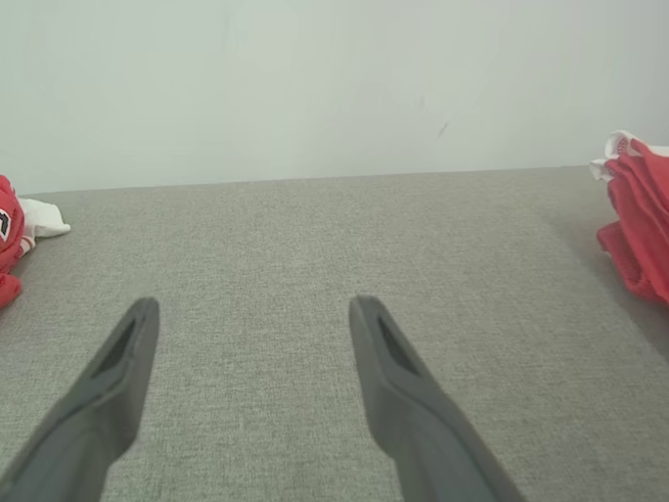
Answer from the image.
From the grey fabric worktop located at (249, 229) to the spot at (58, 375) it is 17.5 centimetres.
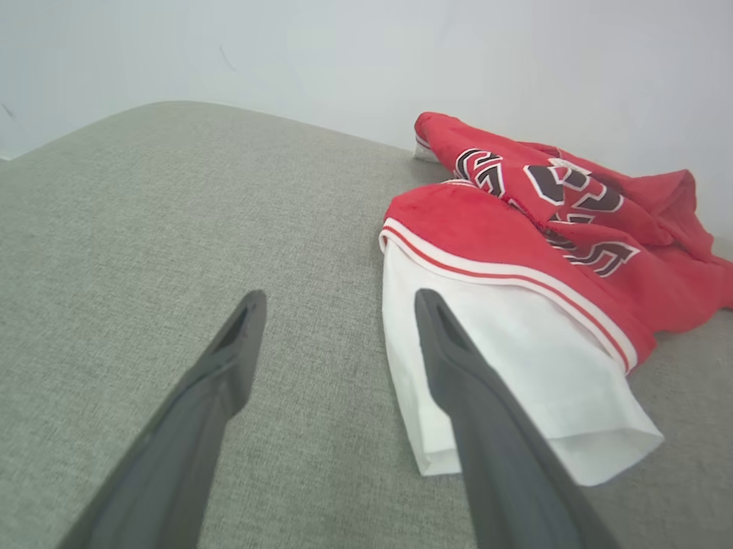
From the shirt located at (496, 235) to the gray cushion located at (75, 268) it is 24.5 centimetres.
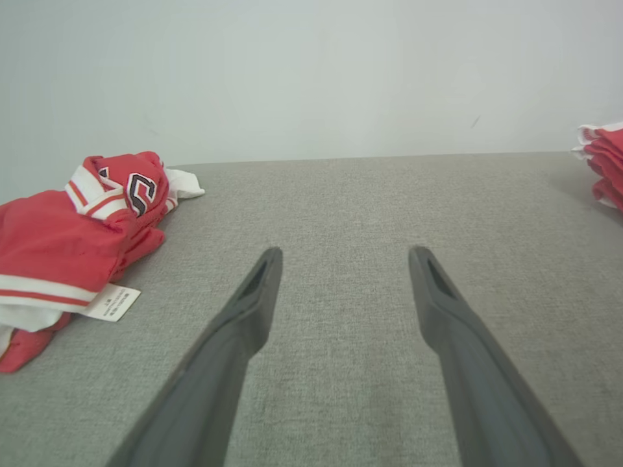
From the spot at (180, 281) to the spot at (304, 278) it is 9.2 centimetres.
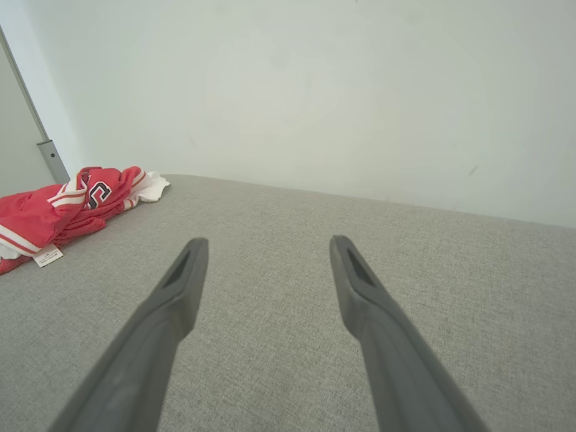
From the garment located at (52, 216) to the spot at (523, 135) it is 60.4 centimetres.
